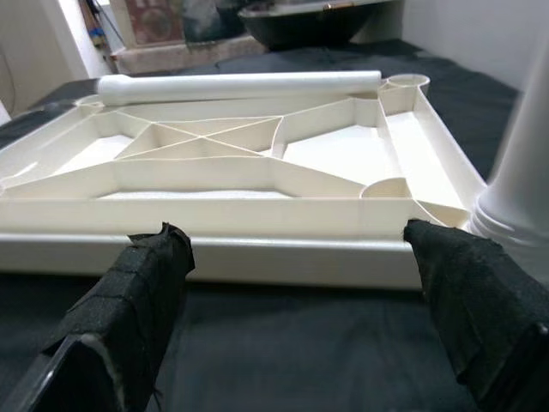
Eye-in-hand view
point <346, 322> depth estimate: 18.2 cm
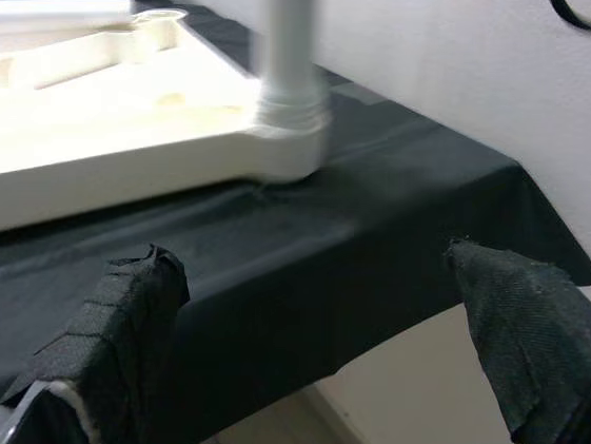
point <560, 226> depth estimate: 34.4 cm
